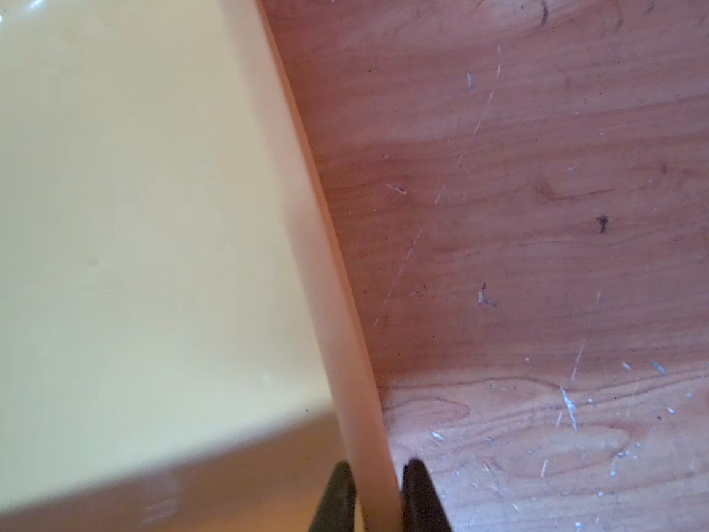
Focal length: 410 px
For the storage box at <26, 209>, what's the left/right correction for the gripper? Answer in cm. Roughly is fine. Format: JSON Positive means right.
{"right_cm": -14}
Along the approach direction, how far must the gripper still advance to reach the storage box at <26, 209>? Answer in cm. Roughly is fine. Format: JSON
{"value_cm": 9}
